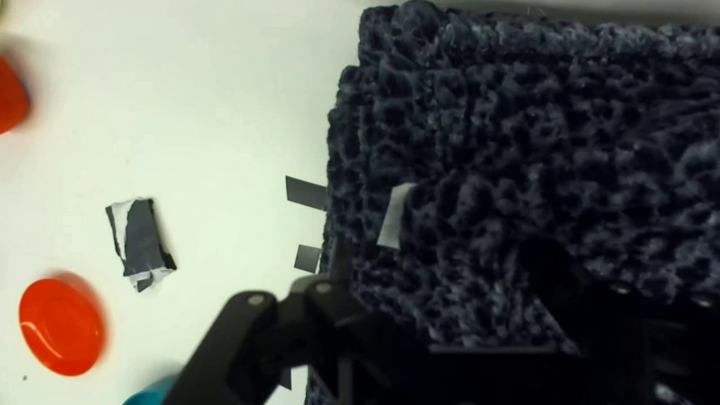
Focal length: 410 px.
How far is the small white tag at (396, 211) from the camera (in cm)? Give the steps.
Actual span ≈ 2.7 cm
Edge pixels: (387, 247), (404, 183)
Span in pixels = √((404 − 387)² + (247 − 183)²) = 66 px
Distance from the camera = focal length × actual span ÷ span in pixels = 410 × 2.7 ÷ 66 = 16.8 cm
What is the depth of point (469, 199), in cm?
15.5
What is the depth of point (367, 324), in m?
0.09
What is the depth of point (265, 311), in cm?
10.5
